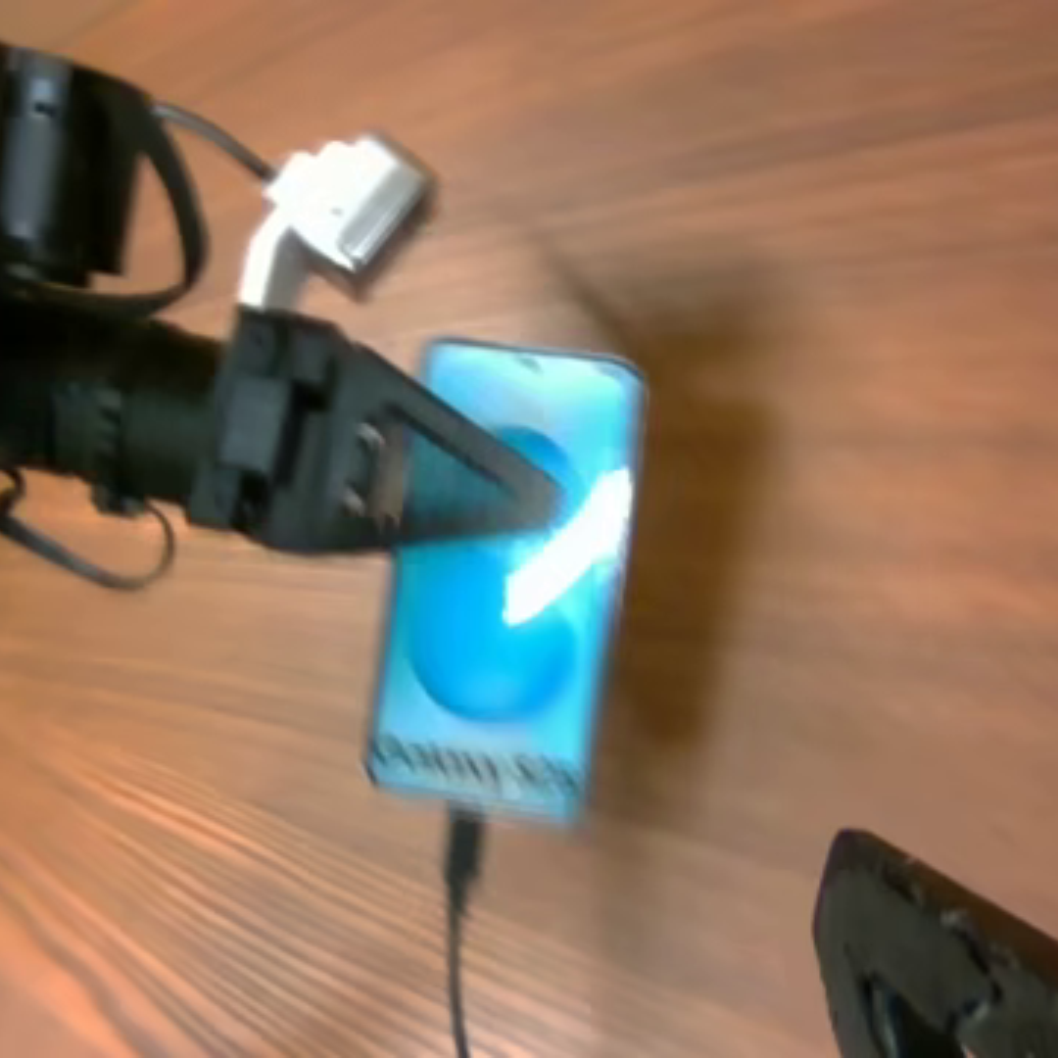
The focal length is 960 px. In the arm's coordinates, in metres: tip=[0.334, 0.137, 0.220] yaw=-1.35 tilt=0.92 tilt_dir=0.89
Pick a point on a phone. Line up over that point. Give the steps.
Phone: pixel (504, 601)
Going straight down, the gripper lands at: (915, 805)
Error right in the picture: about -0.095 m
Error up in the picture: about 0.060 m
Picture right, in the arm's axes = (cos(yaw), sin(yaw)) = (cos(-1.35), sin(-1.35)) = (0.219, -0.976)
Picture up, in the arm's axes = (-sin(yaw), cos(yaw)) = (0.976, 0.219)
Move = error right * picture right + error up * picture up = -0.095 * (0.219, -0.976) + 0.060 * (0.976, 0.219) = (0.038, 0.106) m
Goal = tip + move = (0.334, 0.137) + (0.038, 0.106) = (0.372, 0.243) m
Distance to move = sqrt(0.038^2 + 0.106^2) = 0.113 m
Lined up already (within 0.02 m)? 0.113 >= 0.02, so no
